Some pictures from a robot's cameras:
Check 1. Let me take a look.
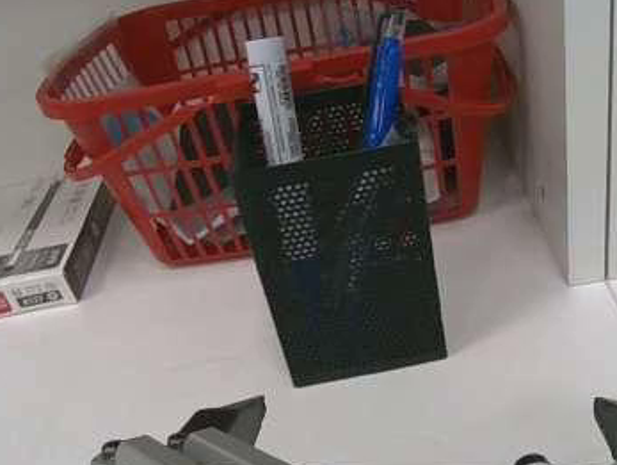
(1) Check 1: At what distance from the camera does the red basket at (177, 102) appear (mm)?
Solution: roughly 350 mm
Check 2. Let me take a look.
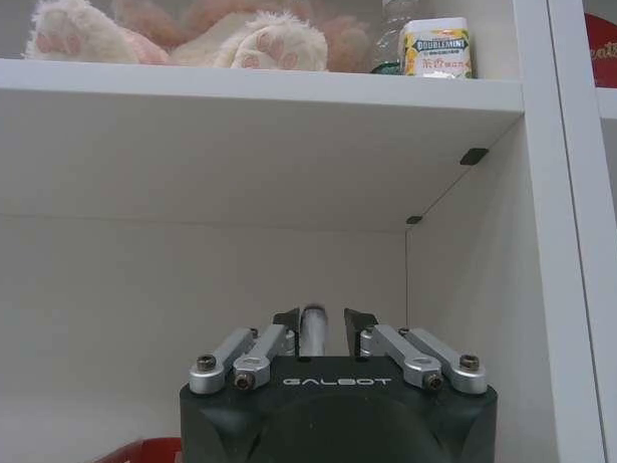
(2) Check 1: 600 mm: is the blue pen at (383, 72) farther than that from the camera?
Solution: no
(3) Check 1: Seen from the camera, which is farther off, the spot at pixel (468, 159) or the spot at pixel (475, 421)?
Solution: the spot at pixel (468, 159)
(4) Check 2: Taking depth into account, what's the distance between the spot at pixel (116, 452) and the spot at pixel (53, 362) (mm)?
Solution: roughly 129 mm
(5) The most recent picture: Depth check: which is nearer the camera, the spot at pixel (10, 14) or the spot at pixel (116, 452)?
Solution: the spot at pixel (116, 452)
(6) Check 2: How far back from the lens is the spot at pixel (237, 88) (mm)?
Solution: roughly 195 mm
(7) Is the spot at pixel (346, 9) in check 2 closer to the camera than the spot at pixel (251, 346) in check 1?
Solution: no
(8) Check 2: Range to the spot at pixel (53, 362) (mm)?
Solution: roughly 385 mm
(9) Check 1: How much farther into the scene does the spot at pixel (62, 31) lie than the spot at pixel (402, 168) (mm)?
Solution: roughly 257 mm
